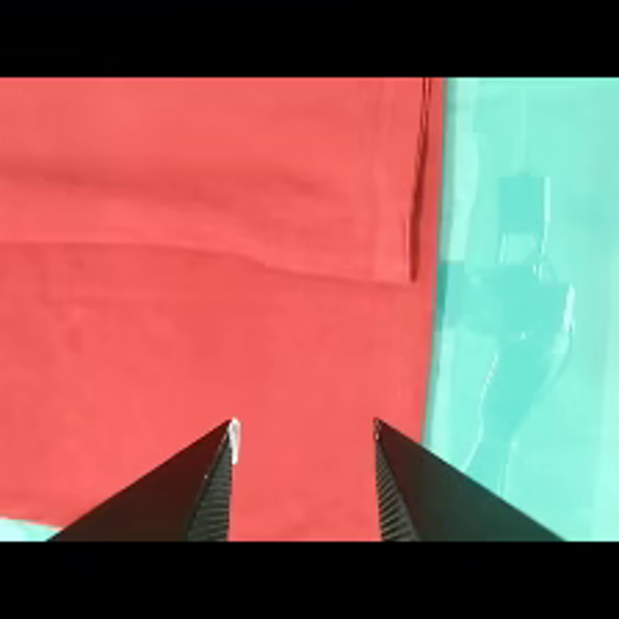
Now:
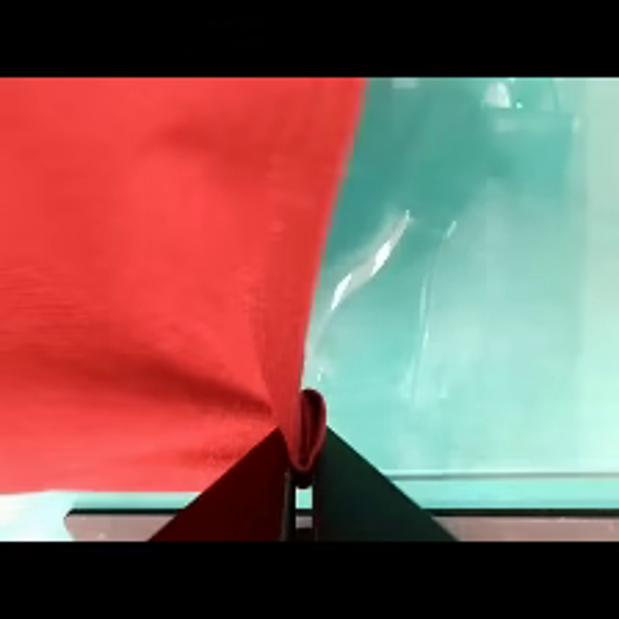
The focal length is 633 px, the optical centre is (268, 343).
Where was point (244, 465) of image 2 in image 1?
on the gripper
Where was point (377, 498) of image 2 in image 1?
on the gripper
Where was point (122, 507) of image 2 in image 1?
out of view
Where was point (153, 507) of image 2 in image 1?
out of view
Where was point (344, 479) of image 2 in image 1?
on the gripper
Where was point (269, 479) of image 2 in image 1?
on the gripper
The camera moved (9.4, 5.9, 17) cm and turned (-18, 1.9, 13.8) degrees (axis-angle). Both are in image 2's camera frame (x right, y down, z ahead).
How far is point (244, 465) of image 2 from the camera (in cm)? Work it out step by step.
In image 1: it moves with the camera, so can't triangulate
Depth by eye ≈ 13.4 cm
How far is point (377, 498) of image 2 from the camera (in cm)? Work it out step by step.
In image 1: it moves with the camera, so can't triangulate
Depth by eye ≈ 11.8 cm
